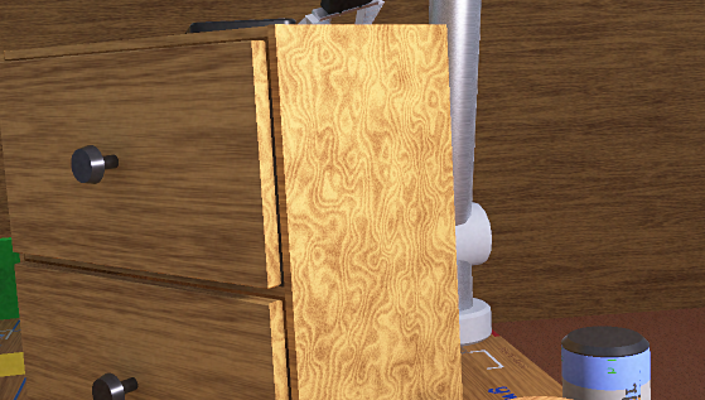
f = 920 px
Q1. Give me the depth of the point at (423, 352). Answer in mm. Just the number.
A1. 707

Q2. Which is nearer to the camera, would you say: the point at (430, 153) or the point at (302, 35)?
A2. point at (302, 35)

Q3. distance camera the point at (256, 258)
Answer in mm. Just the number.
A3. 586

